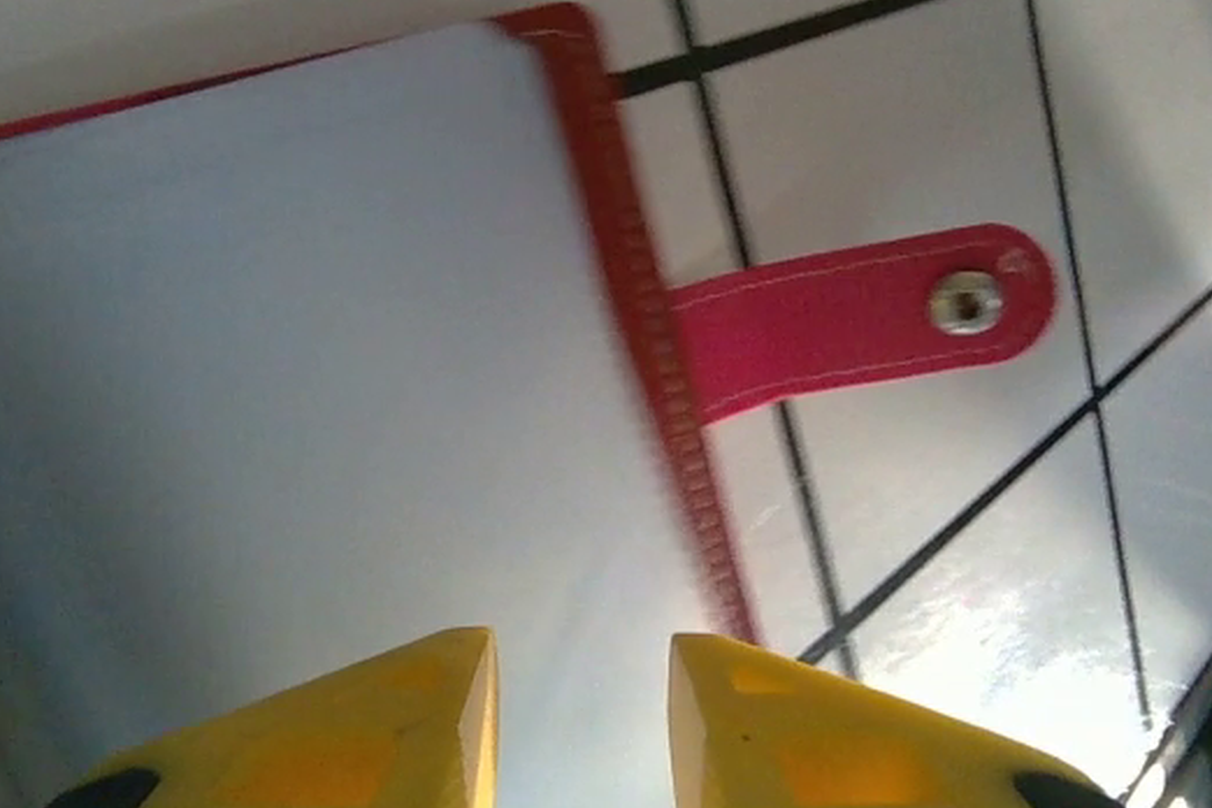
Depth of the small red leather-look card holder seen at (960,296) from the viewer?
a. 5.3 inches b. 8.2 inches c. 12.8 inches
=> a. 5.3 inches
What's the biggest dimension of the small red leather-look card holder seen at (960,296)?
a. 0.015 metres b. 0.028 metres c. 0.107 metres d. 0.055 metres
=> d. 0.055 metres
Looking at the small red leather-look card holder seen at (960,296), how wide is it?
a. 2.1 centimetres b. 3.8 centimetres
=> a. 2.1 centimetres
